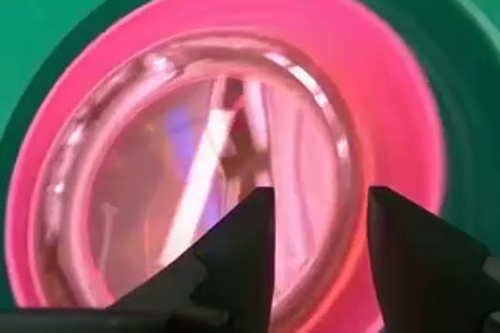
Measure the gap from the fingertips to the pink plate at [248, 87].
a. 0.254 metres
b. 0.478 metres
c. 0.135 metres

c

